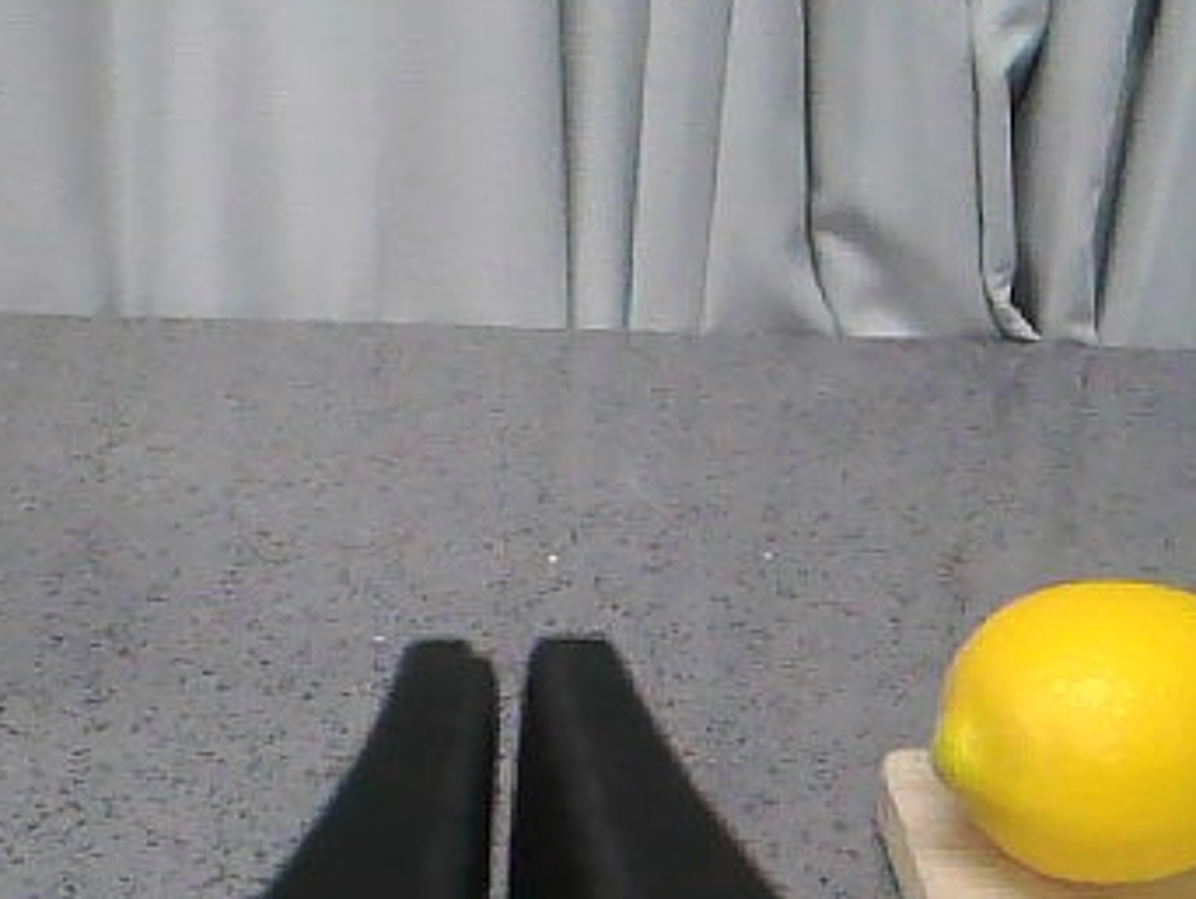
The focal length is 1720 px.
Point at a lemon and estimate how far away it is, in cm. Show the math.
Position in the image: (1127, 729)
Edge pixels: (1119, 582), (1119, 883)
Size in the image = 883 - 582 = 301 px
Real size ~ 6.5 cm
Depth = focal length * real size / size in the image = 1720 * 6.5 / 301 = 37.1 cm
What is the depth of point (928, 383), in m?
0.720
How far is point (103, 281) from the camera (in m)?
0.753
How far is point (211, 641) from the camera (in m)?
0.513
